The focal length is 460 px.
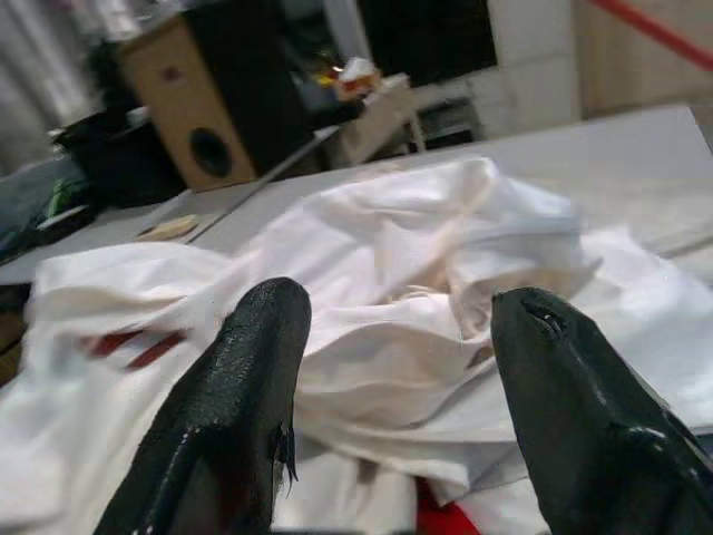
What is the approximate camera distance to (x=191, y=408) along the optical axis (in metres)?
0.061

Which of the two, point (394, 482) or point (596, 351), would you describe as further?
point (394, 482)

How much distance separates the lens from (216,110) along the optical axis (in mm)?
912

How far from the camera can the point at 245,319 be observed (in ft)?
0.257

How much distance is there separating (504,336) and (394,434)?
3.43 inches

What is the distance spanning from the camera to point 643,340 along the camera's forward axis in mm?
178

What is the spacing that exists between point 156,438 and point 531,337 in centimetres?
6.3

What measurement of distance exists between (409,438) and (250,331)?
110mm

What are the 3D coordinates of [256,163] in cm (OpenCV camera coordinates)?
(-22.7, -22.3, 98.7)

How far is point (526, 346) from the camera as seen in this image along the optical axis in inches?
3.32

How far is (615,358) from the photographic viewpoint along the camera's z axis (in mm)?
71

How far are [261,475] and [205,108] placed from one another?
96.9 cm

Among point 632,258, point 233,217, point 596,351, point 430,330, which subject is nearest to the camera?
point 596,351

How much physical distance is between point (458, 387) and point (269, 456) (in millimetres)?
109

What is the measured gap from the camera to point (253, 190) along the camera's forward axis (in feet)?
3.057

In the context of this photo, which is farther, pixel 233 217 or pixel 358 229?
pixel 233 217

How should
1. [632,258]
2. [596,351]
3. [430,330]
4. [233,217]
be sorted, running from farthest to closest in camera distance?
[233,217], [632,258], [430,330], [596,351]

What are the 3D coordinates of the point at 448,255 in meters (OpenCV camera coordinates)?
(0.034, -0.004, 0.177)

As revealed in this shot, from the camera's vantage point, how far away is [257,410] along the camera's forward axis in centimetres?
6.4

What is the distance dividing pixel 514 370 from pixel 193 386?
6.0 centimetres

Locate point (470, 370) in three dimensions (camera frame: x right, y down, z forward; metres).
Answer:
(0.039, 0.038, 0.164)

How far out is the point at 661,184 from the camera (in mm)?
428
